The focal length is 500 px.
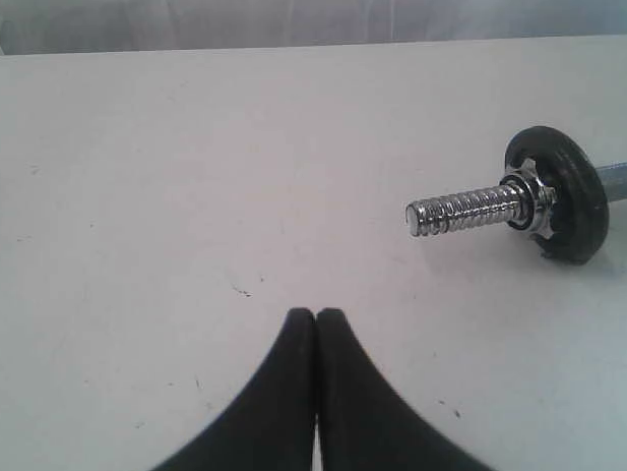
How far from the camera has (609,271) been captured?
34.2cm

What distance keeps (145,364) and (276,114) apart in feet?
1.067

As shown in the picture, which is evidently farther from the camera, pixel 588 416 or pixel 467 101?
pixel 467 101

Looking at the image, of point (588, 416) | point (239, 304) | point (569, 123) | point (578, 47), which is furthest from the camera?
point (578, 47)

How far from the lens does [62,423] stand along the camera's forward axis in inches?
10.44

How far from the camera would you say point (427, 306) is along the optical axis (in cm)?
32.1

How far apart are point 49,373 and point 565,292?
31.7cm

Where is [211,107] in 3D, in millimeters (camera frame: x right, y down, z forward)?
(-114, -143, 553)

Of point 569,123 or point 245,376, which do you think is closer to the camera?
point 245,376

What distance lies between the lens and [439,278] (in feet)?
1.118

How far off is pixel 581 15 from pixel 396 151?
1.506 ft

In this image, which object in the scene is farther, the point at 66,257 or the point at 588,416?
the point at 66,257

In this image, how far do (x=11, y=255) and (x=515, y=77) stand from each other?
0.551 metres

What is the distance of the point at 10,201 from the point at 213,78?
0.939 feet

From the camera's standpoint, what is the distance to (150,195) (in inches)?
16.69

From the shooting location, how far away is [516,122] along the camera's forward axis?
509mm

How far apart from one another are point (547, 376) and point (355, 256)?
0.139 meters

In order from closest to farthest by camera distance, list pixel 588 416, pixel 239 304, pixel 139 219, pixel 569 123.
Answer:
pixel 588 416, pixel 239 304, pixel 139 219, pixel 569 123

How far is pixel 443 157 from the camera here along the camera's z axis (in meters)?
0.461

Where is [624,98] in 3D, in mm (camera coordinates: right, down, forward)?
(337, -149, 546)

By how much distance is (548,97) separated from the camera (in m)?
0.553

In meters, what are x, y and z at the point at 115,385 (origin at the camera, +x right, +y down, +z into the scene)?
(-0.109, 0.082, 0.281)

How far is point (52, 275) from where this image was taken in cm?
35.1
